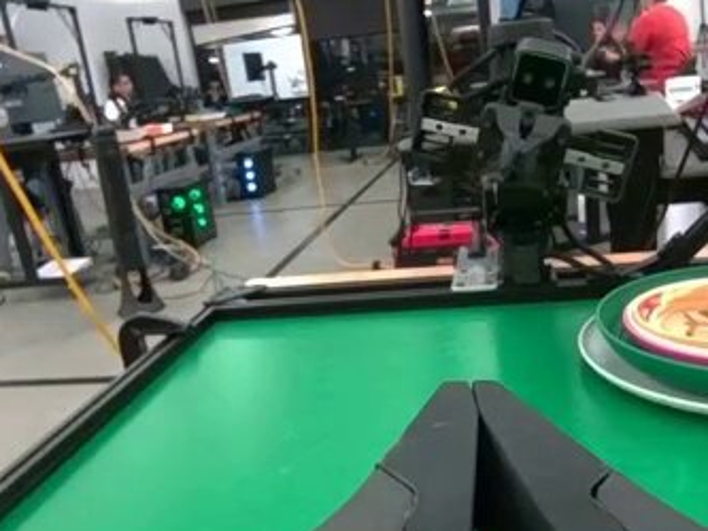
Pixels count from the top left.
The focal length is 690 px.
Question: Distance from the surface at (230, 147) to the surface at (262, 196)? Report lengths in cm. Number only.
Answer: 44.7

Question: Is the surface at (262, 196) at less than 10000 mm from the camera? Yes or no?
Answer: yes

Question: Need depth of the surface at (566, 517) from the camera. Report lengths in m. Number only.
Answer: 0.062

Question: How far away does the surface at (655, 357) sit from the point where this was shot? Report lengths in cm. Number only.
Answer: 47.8

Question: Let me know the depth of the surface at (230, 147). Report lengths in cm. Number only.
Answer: 539.5

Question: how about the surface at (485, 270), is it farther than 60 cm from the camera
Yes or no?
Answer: yes

